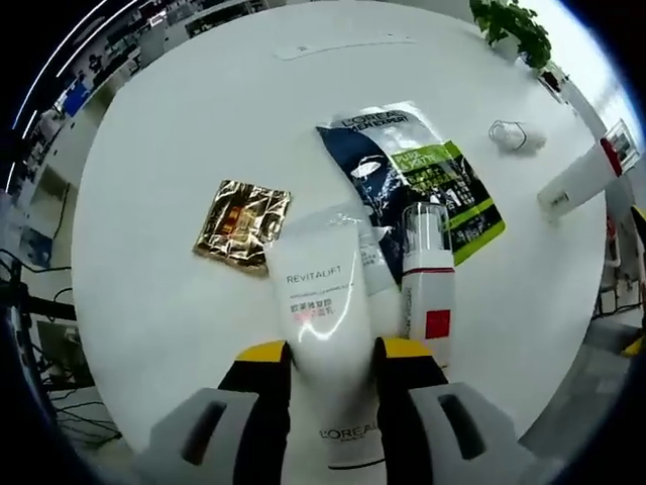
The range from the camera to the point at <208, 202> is 15.4 centimetres.
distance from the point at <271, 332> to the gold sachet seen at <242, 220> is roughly 8.1 centimetres
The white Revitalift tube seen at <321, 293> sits 11.8 centimetres from the camera.
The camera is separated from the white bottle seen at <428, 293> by 10.3 centimetres.
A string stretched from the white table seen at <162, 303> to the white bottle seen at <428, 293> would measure 19.4 centimetres.
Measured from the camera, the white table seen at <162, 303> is 13.1 centimetres away.
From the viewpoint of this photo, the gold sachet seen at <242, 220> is 14.7 centimetres away.
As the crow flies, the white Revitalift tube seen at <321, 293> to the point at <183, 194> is 15.1 centimetres.
